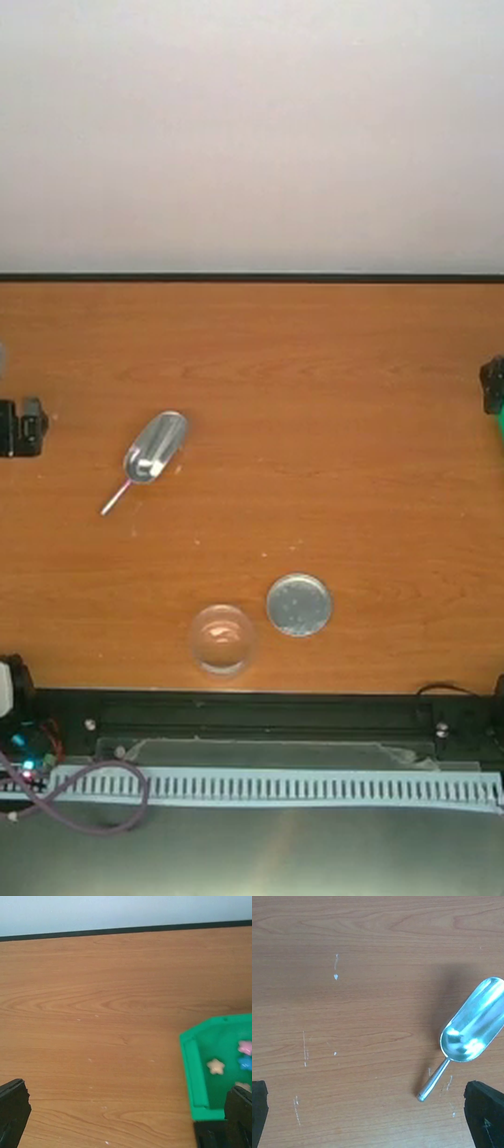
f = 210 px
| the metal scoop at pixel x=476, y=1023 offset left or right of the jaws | 14 cm right. |
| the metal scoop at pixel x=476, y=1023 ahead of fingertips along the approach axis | 18 cm. |
